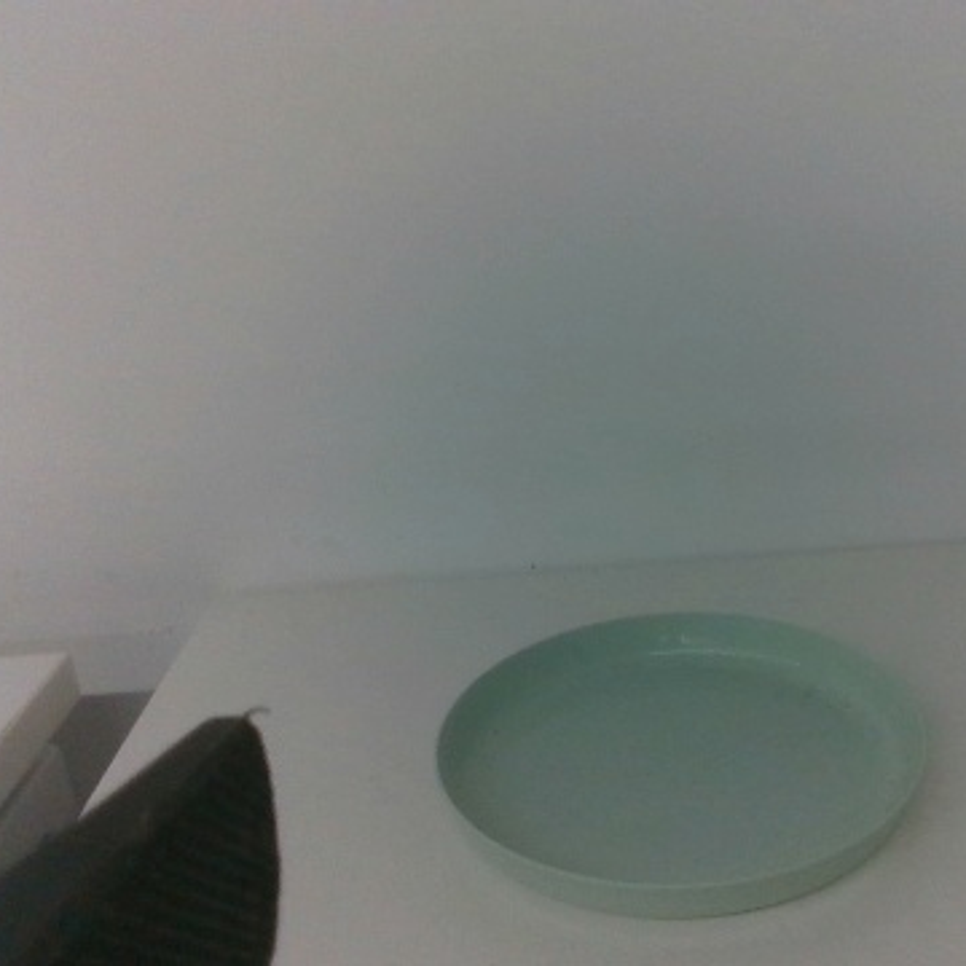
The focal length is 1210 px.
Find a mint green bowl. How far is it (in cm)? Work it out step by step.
Location: (688, 749)
Endpoints: (438, 766), (921, 766)
Span in pixels = 921 - 438 = 483 px
Physical span ≈ 18.1 cm
Distance = focal length × physical span / span in pixels = 1210 × 18.1 / 483 = 45.3 cm
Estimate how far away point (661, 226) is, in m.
0.59
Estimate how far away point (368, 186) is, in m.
0.57
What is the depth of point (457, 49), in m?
0.55
